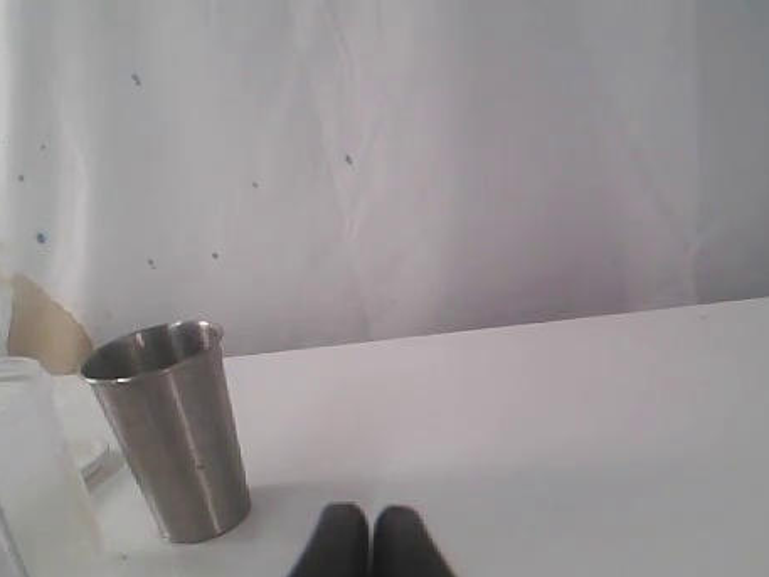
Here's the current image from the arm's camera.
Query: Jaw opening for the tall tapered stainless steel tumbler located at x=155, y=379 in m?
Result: Somewhere near 0.067 m.
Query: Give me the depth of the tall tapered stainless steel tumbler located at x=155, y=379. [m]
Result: I'd say 0.464 m.
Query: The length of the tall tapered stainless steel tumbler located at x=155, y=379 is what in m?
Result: close to 0.137 m
